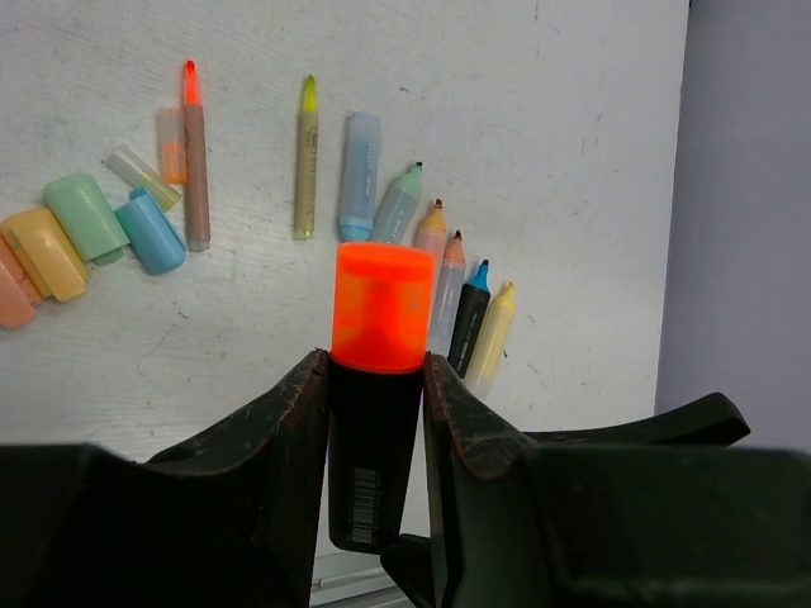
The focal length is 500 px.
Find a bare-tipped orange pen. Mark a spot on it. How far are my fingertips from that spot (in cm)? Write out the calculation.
Where the fingertips would meet: at (378, 364), depth ≈ 14.9 cm
Bare-tipped orange pen: at (198, 228), depth ≈ 28.0 cm
Ahead = object depth - fingertip depth = 28.0 - 14.9 = 13.1 cm
Right of the fingertips ≈ -10.6 cm
Down from the fingertips ≈ -6.2 cm
Distance = √(ahead² + right² + down²) = √(13.1² + (-10.6)² + (-6.2)²) = 18.0 cm
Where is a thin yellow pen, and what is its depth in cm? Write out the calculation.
Position in the image: (308, 119)
Edge pixels: (303, 239), (311, 77)
Apparent size = √((311 - 303)² + (239 - 77)²) = 162 px
Real size ≈ 10.5 cm
Depth = focal length × real size / apparent size = 500 × 10.5 / 162 = 32.4 cm
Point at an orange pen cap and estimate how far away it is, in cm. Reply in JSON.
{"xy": [20, 297], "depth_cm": 22.8}
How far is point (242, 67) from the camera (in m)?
0.300
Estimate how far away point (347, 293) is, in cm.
13.1
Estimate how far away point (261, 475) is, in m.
0.080
